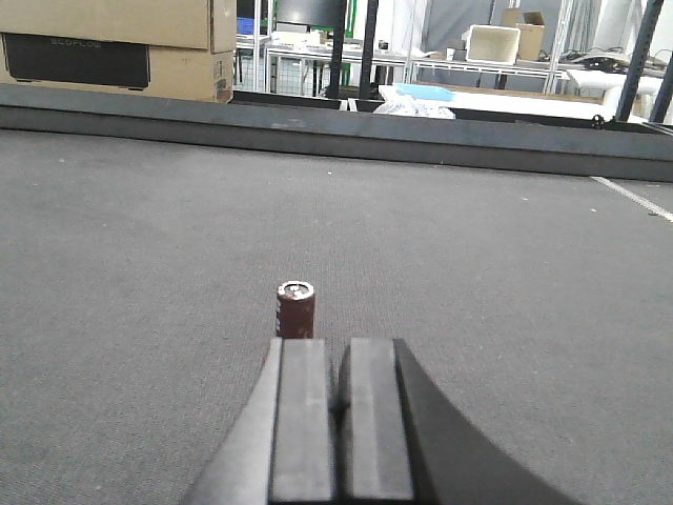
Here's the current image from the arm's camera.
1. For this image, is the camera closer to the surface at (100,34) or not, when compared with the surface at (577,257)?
nope
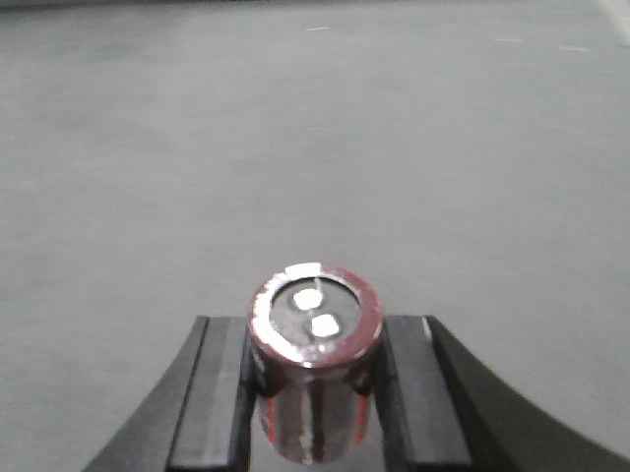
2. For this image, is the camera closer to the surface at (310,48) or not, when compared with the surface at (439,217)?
nope
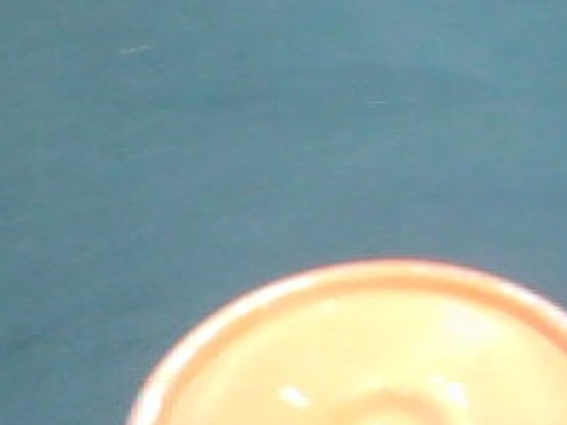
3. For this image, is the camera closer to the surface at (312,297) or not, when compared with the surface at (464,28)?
yep
